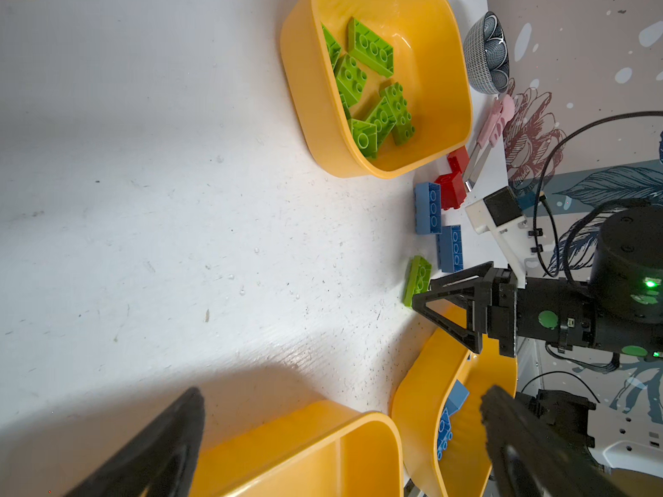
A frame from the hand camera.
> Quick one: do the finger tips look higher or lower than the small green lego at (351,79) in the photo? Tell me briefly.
The finger tips are lower in the photo.
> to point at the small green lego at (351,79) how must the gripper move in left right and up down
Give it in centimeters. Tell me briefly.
Shift it 1.1 cm right and 9.1 cm up.
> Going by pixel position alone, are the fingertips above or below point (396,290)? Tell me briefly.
In the photo, the fingertips are below point (396,290).
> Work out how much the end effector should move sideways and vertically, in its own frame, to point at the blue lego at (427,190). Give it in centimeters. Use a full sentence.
It's 11.3 cm right and 2.8 cm down in the gripper's frame.
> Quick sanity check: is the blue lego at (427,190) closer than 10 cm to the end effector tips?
nope
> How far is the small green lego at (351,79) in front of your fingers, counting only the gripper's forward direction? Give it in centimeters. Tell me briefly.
24.2 cm forward.
